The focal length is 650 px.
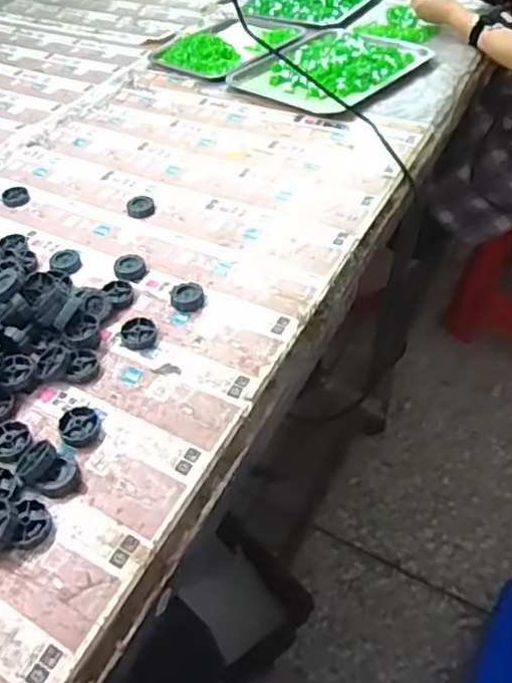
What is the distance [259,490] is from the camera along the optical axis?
4.672ft

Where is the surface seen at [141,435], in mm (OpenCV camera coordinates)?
(-111, 87, 634)

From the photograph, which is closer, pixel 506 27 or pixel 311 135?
pixel 311 135

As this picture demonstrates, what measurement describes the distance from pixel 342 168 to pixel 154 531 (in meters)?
0.621

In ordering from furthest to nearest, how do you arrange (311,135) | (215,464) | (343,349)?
(343,349) > (311,135) > (215,464)

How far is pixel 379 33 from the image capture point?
1293 mm

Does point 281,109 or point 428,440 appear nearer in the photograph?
point 281,109

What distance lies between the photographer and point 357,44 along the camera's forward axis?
4.130 ft

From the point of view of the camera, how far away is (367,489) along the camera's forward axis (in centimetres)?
144.1

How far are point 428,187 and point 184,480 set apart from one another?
103.7 centimetres

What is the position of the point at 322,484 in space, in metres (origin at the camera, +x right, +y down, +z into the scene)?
(0.123, 0.267, 1.333)

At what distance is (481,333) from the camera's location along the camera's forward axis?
1.683m

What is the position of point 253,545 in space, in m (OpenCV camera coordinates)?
(-0.009, 0.333, 1.158)

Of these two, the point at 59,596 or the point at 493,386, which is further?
the point at 493,386

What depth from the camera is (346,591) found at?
1.297m

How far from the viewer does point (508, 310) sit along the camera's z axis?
64.12 inches

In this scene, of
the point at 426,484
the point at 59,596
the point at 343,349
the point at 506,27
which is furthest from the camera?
the point at 343,349

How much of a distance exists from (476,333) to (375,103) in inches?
30.68

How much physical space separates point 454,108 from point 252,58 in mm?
412

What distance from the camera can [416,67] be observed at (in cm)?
117.7

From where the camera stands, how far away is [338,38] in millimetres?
1296

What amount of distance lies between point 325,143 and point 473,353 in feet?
2.805

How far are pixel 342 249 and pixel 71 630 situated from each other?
514mm
